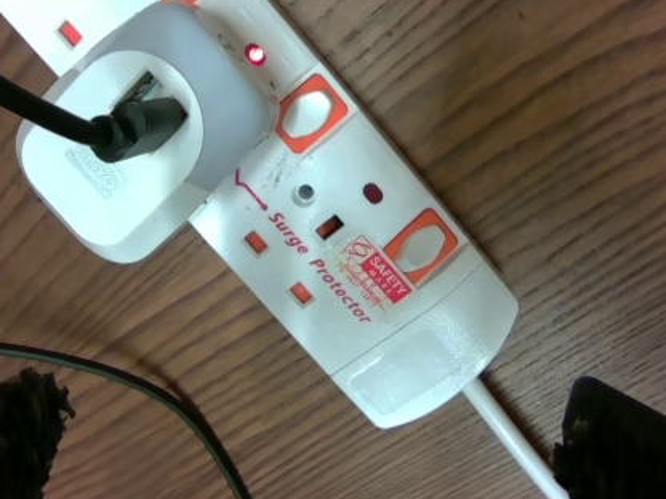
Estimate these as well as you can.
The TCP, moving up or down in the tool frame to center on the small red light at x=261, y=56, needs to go 5 centimetres up.
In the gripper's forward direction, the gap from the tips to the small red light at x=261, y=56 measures 9 centimetres.
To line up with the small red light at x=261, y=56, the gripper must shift left.
